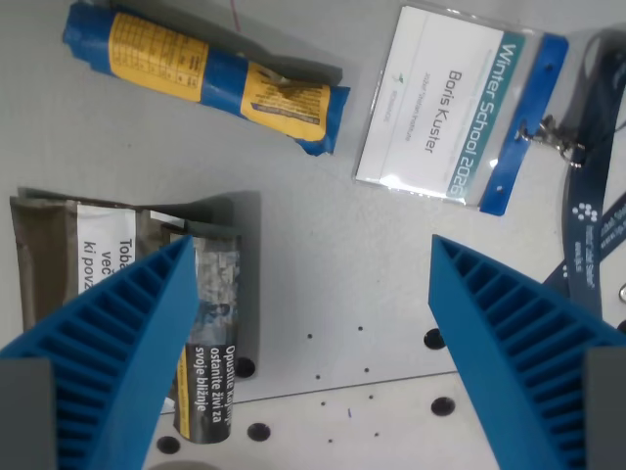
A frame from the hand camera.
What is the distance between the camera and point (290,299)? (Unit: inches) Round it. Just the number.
16
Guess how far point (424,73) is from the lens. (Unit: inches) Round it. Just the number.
14
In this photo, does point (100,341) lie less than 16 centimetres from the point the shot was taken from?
yes
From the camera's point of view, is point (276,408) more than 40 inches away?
no
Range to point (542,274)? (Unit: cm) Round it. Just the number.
40
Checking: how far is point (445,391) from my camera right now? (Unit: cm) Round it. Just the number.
44
